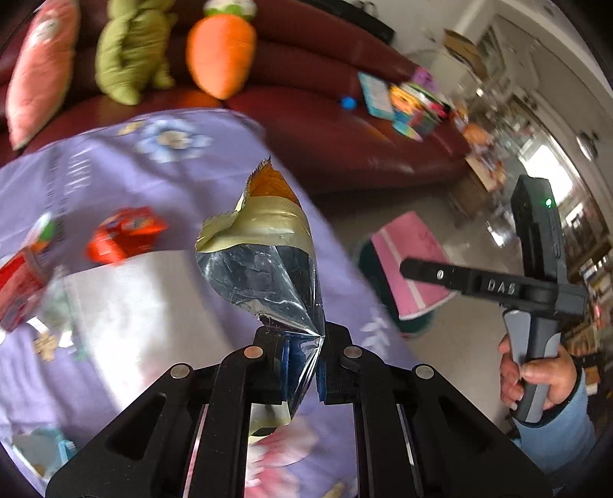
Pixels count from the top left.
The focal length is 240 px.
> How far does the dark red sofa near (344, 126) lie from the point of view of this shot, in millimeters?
About 764 mm.
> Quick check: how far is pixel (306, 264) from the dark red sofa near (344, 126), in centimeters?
About 82.7 cm.
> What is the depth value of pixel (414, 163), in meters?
About 0.948 m.
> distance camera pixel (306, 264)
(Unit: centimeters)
About 8.9 cm.
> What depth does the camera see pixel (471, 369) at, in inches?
About 36.7 in.
